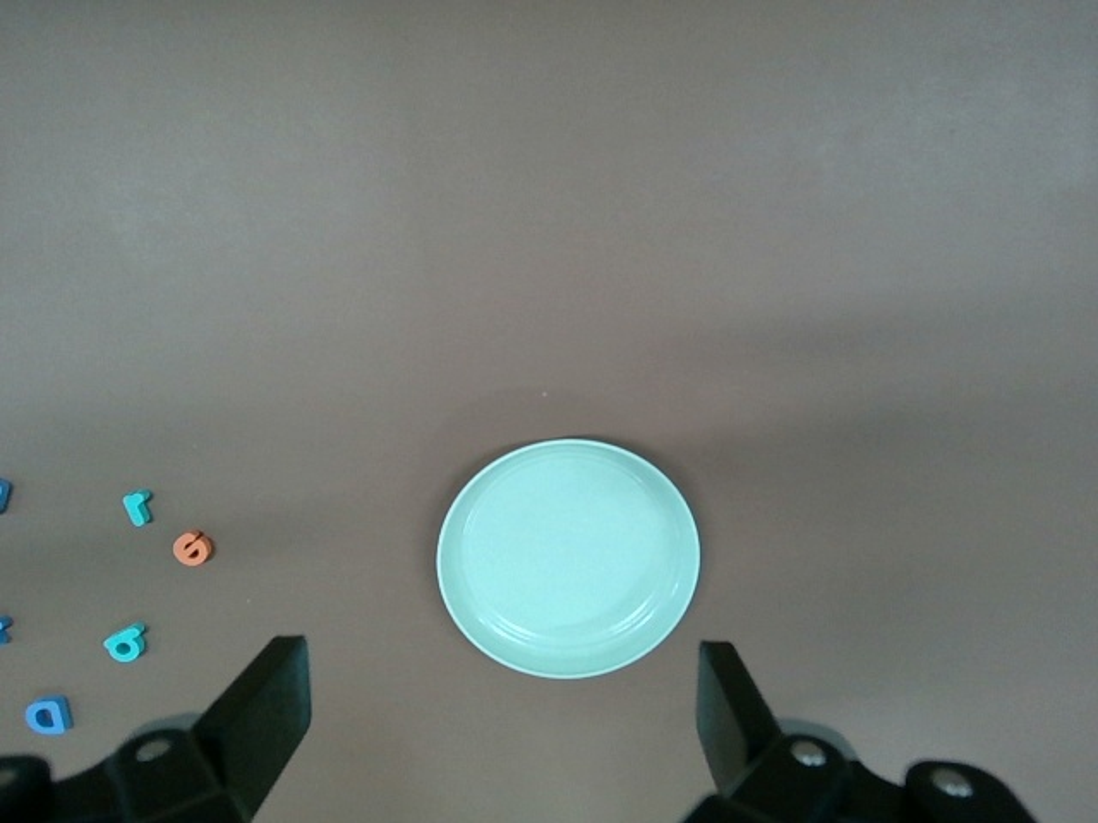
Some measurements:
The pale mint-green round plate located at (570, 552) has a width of 19.7 cm.
